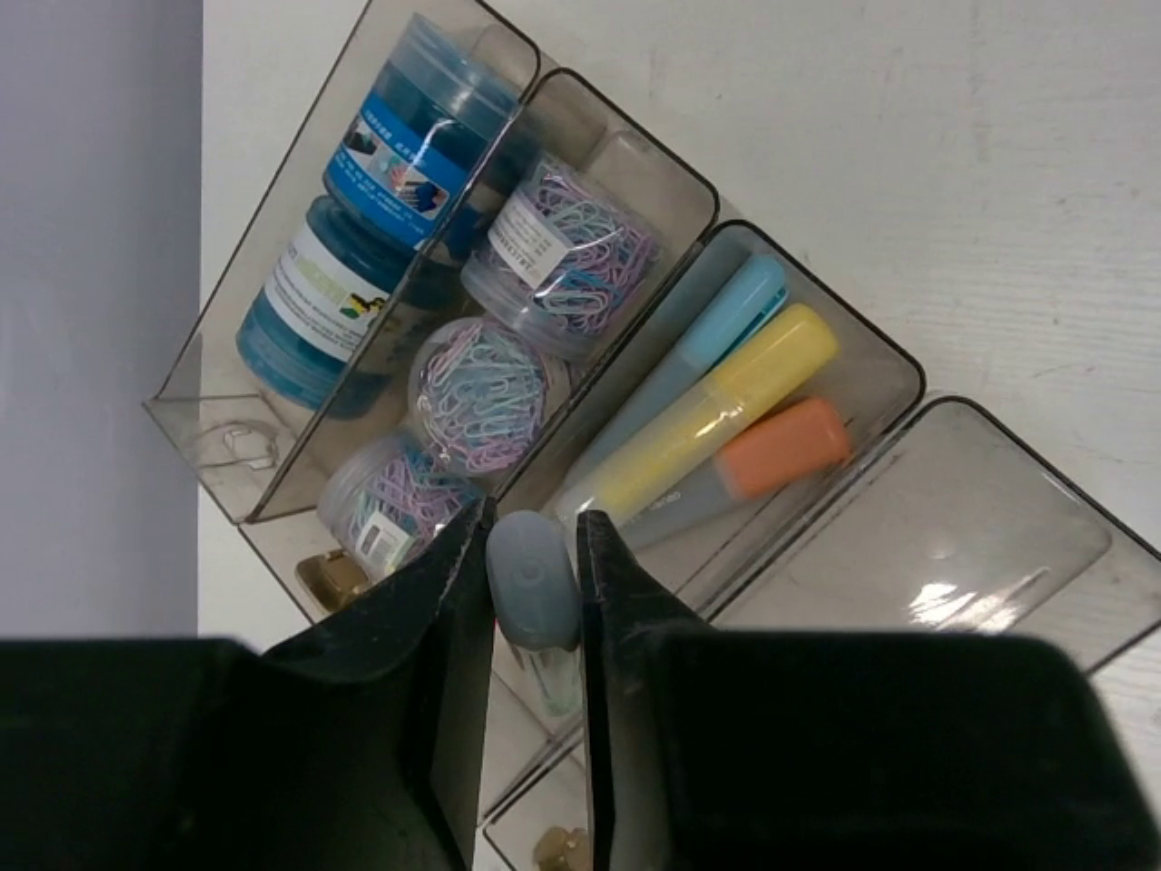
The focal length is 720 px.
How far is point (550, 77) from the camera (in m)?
0.233
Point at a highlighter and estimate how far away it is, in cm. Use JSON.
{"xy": [804, 440], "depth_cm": 24.7}
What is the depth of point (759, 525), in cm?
27.6
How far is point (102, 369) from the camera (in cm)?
38.3
